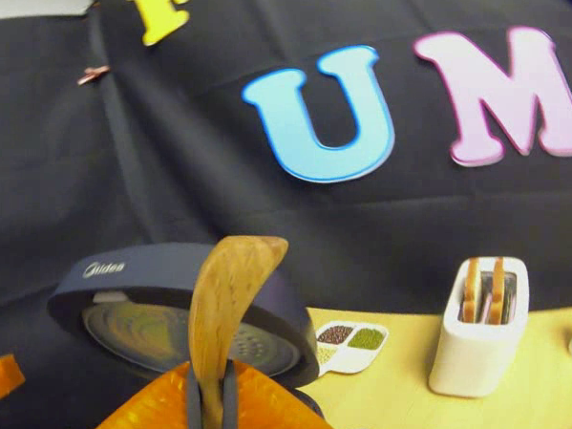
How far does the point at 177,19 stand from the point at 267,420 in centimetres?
97.5

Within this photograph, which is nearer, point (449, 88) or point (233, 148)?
point (449, 88)

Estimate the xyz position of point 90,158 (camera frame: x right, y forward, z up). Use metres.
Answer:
(-0.593, 0.801, 0.209)

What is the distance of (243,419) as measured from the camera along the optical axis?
3.28 inches

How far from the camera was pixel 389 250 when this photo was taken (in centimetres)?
69.5

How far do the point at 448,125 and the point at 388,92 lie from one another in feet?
0.484

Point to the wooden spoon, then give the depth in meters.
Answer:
[226, 305], 0.111 meters

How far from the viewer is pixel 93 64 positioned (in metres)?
0.848

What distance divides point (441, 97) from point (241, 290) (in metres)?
0.626

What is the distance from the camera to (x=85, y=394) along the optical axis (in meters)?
0.782

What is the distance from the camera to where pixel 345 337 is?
572mm

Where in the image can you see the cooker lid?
(180, 308)

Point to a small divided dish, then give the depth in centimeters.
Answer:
(350, 345), 54.4 centimeters

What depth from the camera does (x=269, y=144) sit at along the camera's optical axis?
711mm

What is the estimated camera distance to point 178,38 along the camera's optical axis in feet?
2.301

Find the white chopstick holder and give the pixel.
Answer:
(479, 342)

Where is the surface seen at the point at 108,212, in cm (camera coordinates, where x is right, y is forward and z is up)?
(-53.2, 82.2, 1.0)

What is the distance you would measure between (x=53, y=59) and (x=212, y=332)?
3.988 ft

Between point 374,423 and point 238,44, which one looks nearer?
point 374,423

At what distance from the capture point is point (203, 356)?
10.8cm

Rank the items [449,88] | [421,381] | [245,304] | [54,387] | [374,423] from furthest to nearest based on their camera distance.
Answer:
[54,387], [449,88], [421,381], [374,423], [245,304]
